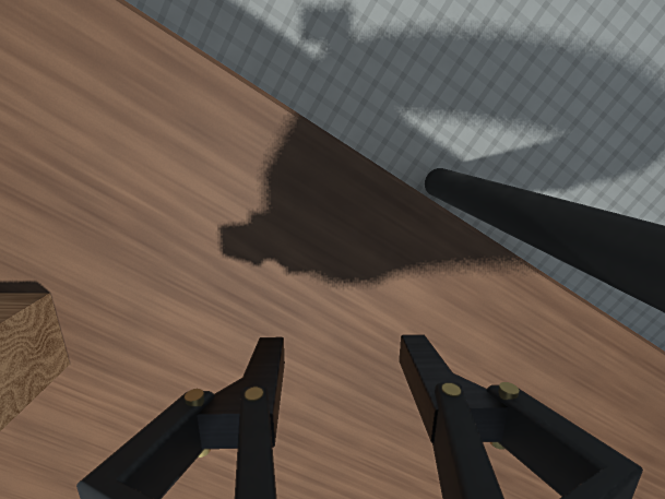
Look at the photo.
**Question:** What's nearer the camera in this picture, the point at [481, 299] or the point at [230, 26]?
**Answer:** point at [481, 299]

**Question:** What's nearer the camera in this picture, the point at [649, 416] or the point at [436, 245]?
**Answer:** point at [436, 245]

**Question:** The point at [44, 312] and the point at [436, 245]: distance in cm?
**Answer:** 21.0

**Question:** Distance of the point at [310, 226] from the lens in cm?
**Answer:** 17.8

**Question:** Kindly provide the distance between the point at [230, 26] and the point at [310, 226]. Give it in cm.
**Answer:** 100.9

**Question:** How far does the camera sit from the point at [44, 312] in cm?
**Answer:** 17.6

